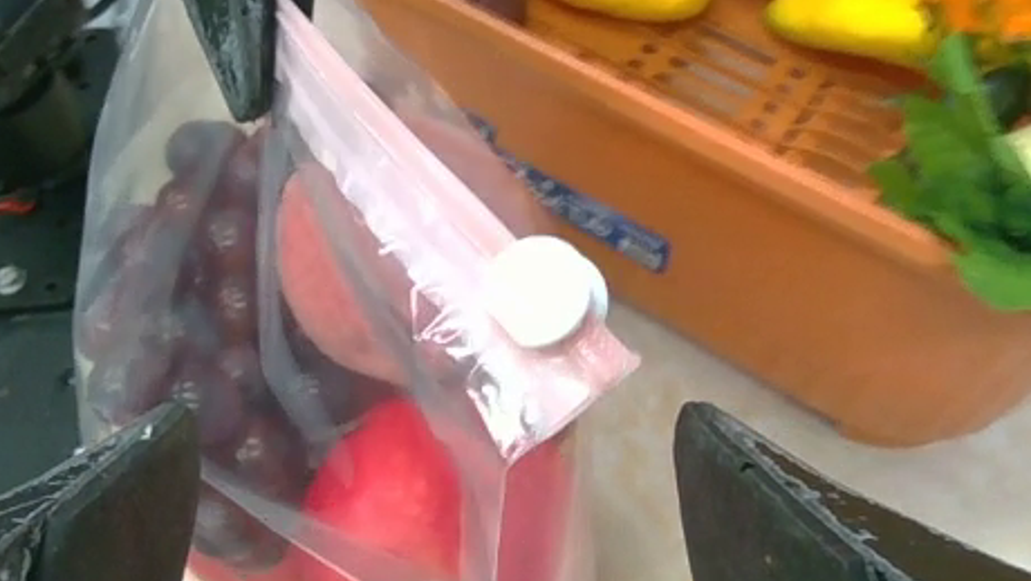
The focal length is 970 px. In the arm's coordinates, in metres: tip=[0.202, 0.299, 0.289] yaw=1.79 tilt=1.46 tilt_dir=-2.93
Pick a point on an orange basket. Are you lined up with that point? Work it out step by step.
Orange basket: at (695, 131)
Where the gripper would land, going straight down: (436, 427)
Offset right in the image ≈ 0.084 m
Offset up in the image ≈ 0.162 m
Image right, in the arm's axes = (cos(yaw), sin(yaw)) = (cos(1.79), sin(1.79)) = (-0.217, 0.976)
Image up, in the arm's axes = (-sin(yaw), cos(yaw)) = (-0.976, -0.217)
Move = offset right × image right + offset up × image up = 0.084 × (-0.217, 0.976) + 0.162 × (-0.976, -0.217) = (-0.176, 0.047) m
New position = tip + move = (0.202, 0.299) + (-0.176, 0.047) = (0.026, 0.346) m
Length of the move = √((-0.176)² + 0.047²) = 0.182 m
Lined up (within 0.02 m)? 0.182 ≥ 0.02, so no
